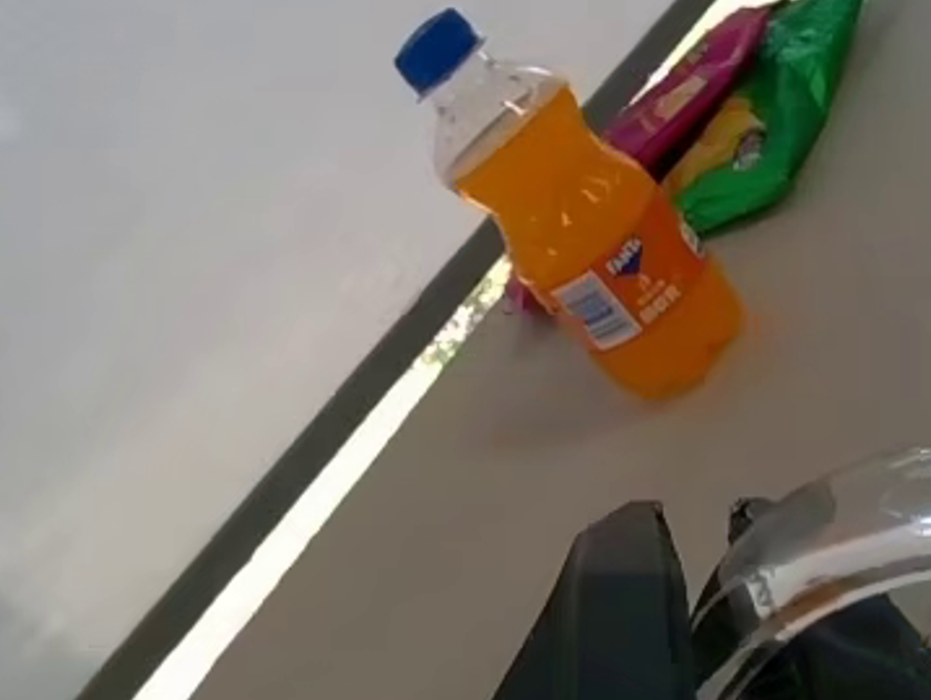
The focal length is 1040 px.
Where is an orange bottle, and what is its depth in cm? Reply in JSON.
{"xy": [596, 238], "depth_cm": 35.9}
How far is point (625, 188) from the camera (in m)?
0.362
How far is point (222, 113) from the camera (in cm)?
67.3
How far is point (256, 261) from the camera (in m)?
0.691
